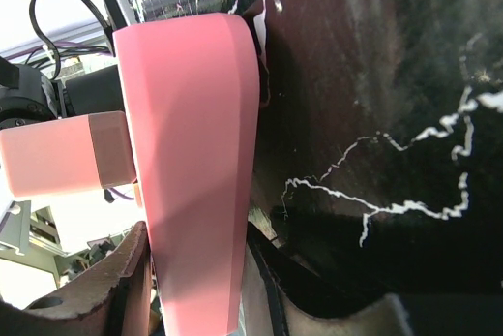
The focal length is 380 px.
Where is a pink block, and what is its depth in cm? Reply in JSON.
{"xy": [190, 74], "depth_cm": 7.9}
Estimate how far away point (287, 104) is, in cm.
8.6
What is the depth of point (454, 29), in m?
0.040
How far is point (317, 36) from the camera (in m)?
0.064
